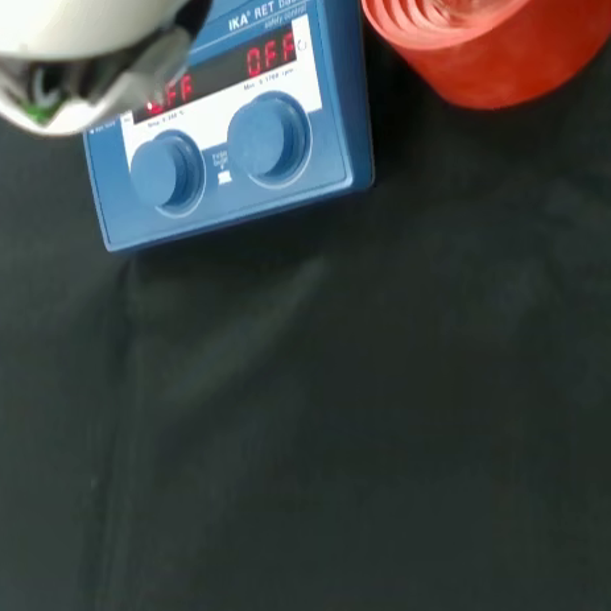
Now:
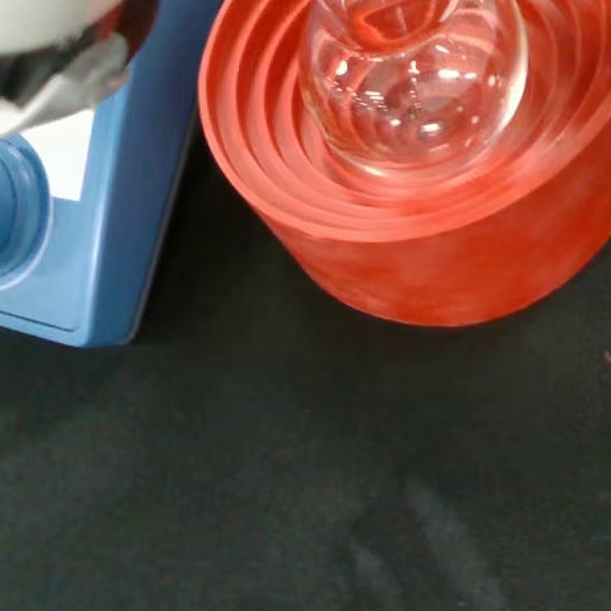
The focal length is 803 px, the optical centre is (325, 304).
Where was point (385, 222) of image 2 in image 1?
[492, 23]
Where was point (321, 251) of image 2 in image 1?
[463, 57]
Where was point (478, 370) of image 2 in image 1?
[580, 98]
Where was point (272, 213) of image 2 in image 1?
[430, 46]
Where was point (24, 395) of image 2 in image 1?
[324, 245]
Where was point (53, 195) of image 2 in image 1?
[307, 112]
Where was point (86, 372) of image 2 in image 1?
[354, 216]
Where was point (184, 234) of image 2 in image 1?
[379, 120]
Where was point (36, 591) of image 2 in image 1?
[375, 330]
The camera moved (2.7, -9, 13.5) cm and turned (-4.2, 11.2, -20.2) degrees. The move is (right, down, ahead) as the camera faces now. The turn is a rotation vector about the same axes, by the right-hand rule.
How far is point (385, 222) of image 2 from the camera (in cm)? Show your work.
Same point in image 1: (492, 23)
Lens distortion: small
With the camera's turn undone = (492, 23) rotated by (4.2, -11.2, 20.2) degrees = (434, 15)
Disparity in y = 15 - 222 = -207 px
Pixels from centre = 15 - 304 = -289 px
Depth = (focal length * move down - pixels from centre * move ahead) / disparity = (803 * (-9) - (-289) * 13.5) / (-207) = (-7227 - (-3901.5)) / (-207) = -3325.5 / (-207) = 16.1 cm
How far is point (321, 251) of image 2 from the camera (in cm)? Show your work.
Same point in image 1: (463, 57)
Lens distortion: small
With the camera's turn undone = (463, 57) rotated by (4.2, -11.2, 20.2) degrees = (396, 35)
Disparity in y = 35 - 251 = -216 px
Pixels from centre = 35 - 304 = -269 px
Depth = (focal length * move down - pixels from centre * move ahead) / disparity = (803 * (-9) - (-269) * 13.5) / (-216) = (-7227 - (-3631.5)) / (-216) = -3595.5 / (-216) = 16.6 cm
